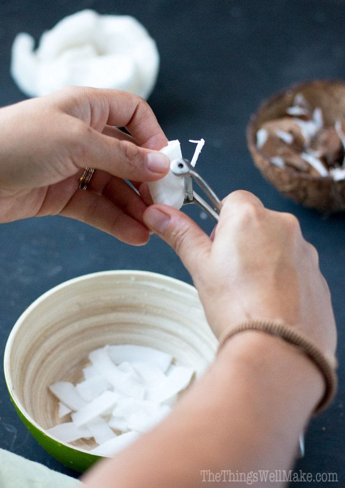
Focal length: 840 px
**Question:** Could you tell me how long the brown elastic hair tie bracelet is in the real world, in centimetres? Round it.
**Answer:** close to 6 cm

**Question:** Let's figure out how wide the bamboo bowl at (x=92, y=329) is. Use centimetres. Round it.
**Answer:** Something like 15 cm.

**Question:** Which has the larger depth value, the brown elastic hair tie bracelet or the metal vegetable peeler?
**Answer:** I think the metal vegetable peeler.

